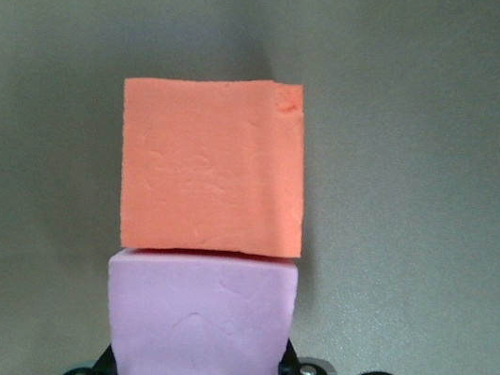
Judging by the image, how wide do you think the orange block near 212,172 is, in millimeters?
59 mm
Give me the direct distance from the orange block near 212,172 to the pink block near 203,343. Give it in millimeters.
54 mm
